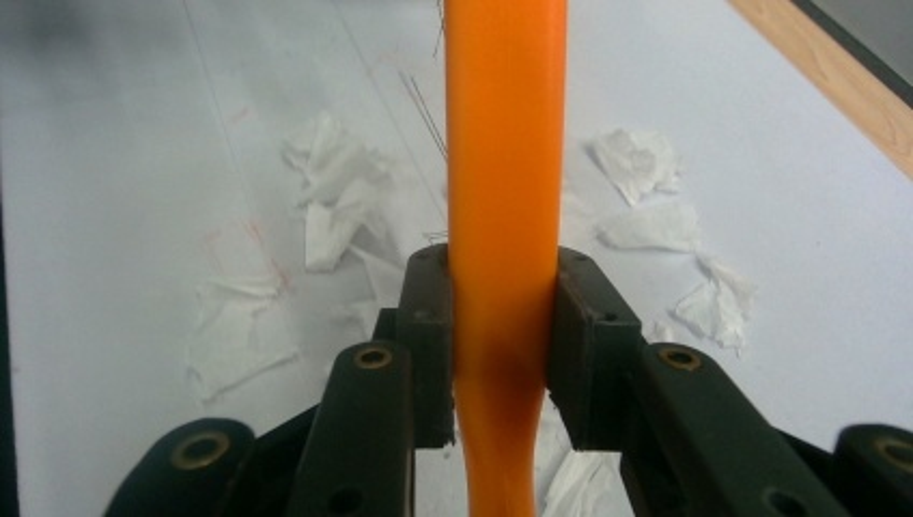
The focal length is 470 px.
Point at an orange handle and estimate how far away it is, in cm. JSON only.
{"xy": [504, 35], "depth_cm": 8.0}
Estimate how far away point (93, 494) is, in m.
0.177
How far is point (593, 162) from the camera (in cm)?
28.0
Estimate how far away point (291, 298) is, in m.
0.221
